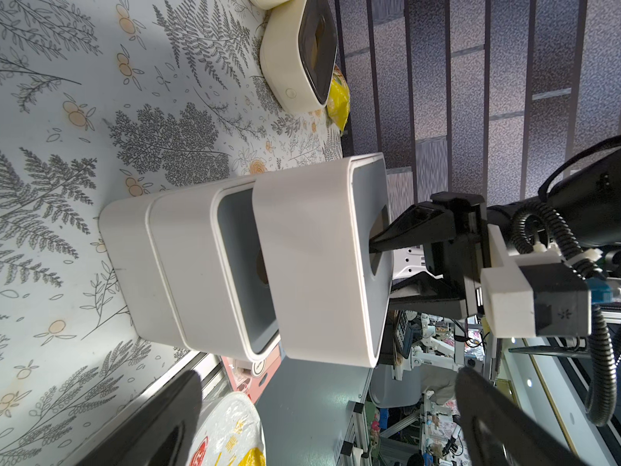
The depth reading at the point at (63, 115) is 19.5 centimeters.
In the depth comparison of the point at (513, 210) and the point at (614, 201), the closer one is the point at (614, 201).
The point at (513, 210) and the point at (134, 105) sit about 34.7 centimeters from each other.
